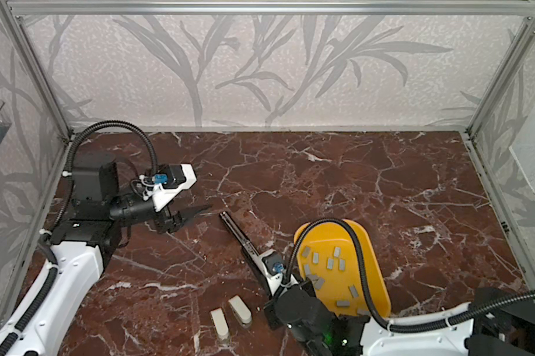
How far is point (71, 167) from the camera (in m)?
0.620
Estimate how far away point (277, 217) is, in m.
1.055
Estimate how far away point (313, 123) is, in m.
1.271
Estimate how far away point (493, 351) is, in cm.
45.0
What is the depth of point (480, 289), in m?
0.503
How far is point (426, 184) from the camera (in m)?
1.129
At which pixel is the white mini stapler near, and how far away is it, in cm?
(218, 316), 86.6 cm
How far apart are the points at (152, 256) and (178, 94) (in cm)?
45.3
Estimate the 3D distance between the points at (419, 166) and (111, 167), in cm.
85.0
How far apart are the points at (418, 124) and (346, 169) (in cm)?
30.9
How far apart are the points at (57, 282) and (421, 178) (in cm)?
92.9
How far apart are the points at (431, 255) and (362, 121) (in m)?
0.447
